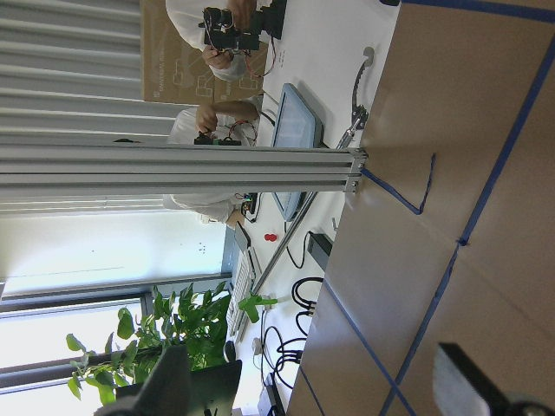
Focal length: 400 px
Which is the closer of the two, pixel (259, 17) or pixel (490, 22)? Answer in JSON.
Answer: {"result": "pixel (490, 22)"}
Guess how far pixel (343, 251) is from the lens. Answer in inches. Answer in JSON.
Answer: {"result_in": 27.3}
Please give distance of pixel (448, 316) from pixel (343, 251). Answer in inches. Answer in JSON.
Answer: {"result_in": 9.4}
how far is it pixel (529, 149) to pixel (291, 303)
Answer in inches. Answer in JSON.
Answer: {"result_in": 31.7}
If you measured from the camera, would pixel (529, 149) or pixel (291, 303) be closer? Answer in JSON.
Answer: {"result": "pixel (529, 149)"}
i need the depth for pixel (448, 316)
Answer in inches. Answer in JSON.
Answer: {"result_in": 18.9}
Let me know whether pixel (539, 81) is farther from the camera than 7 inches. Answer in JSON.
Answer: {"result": true}
